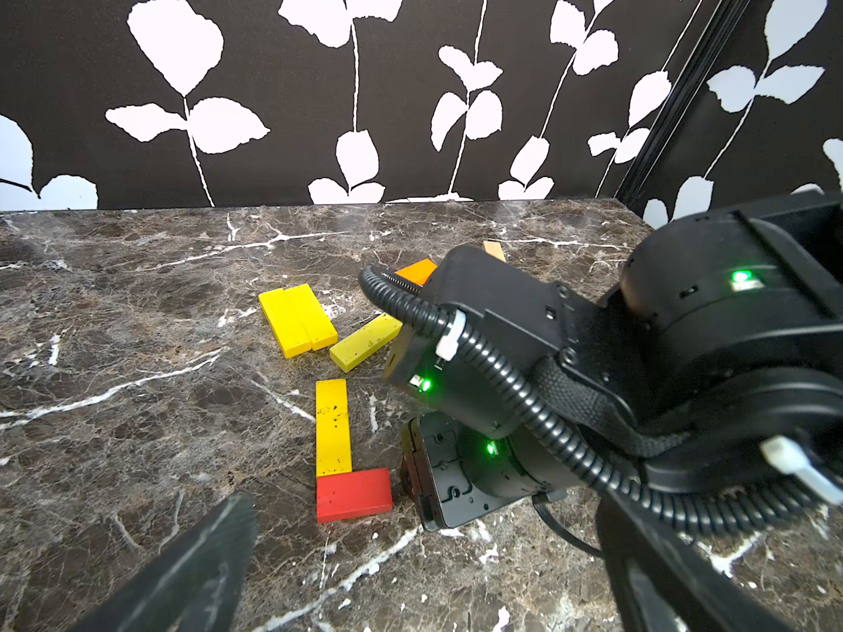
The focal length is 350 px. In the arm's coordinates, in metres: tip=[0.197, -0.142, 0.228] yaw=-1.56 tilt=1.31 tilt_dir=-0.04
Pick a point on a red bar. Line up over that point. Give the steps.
Red bar: pixel (353, 494)
Where the gripper would land: below the picture
Offset right in the picture ≈ -0.020 m
Offset up in the picture ≈ 0.081 m
Picture right, in the arm's axes = (cos(yaw), sin(yaw)) = (cos(-1.56), sin(-1.56)) = (0.011, -1.000)
Picture up, in the arm's axes = (-sin(yaw), cos(yaw)) = (1.000, 0.011)
Move = offset right × picture right + offset up × picture up = -0.020 × (0.011, -1.000) + 0.081 × (1.000, 0.011) = (0.081, 0.021) m
Goal = tip + move = (0.197, -0.142) + (0.081, 0.021) = (0.278, -0.121) m
Length of the move = √(0.081² + 0.021²) = 0.084 m
Lined up before moving (within 0.02 m)? 0.084 ≥ 0.02, so no
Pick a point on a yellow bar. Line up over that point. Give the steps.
Yellow bar: pixel (332, 391)
Where the gripper would land: below the picture
Offset right in the picture ≈ -0.053 m
Offset up in the picture ≈ 0.172 m
Picture right, in the arm's axes = (cos(yaw), sin(yaw)) = (cos(-1.56), sin(-1.56)) = (0.011, -1.000)
Picture up, in the arm's axes = (-sin(yaw), cos(yaw)) = (1.000, 0.011)
Move = offset right × picture right + offset up × picture up = -0.053 × (0.011, -1.000) + 0.172 × (1.000, 0.011) = (0.171, 0.055) m
Goal = tip + move = (0.197, -0.142) + (0.171, 0.055) = (0.368, -0.087) m
Length of the move = √(0.171² + 0.055²) = 0.180 m
Lined up before moving (within 0.02 m)? 0.180 ≥ 0.02, so no
